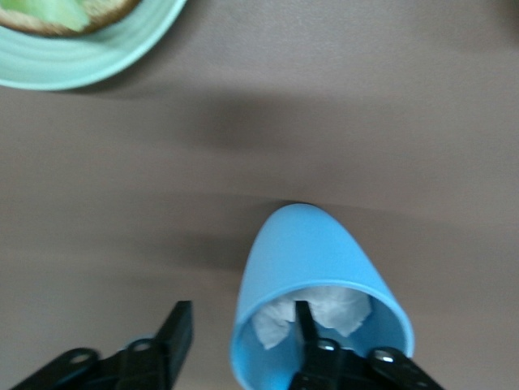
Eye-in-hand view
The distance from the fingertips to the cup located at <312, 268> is 2 inches.
